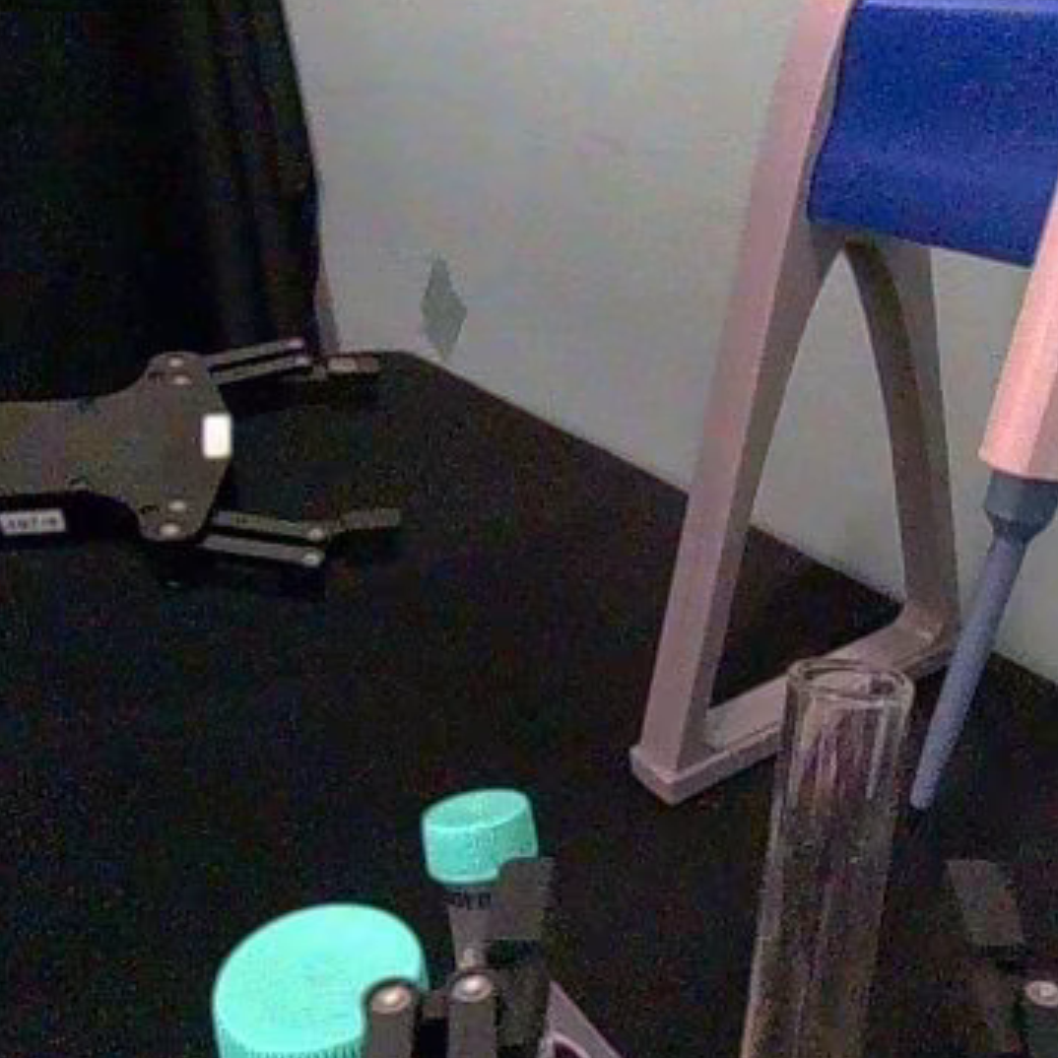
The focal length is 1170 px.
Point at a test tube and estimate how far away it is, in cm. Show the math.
Pixel: (843, 725)
Opposite edges: (765, 893), (879, 908)
Apparent size = sqrt((879 - 765)^2 + (908 - 893)^2) = 115 px
Actual size: about 1.6 cm
Distance from the camera = focal length * actual size / apparent size = 1170 * 1.6 / 115 = 16.3 cm
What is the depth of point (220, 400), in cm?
39.1
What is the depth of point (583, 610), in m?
0.55
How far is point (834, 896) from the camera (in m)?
0.16
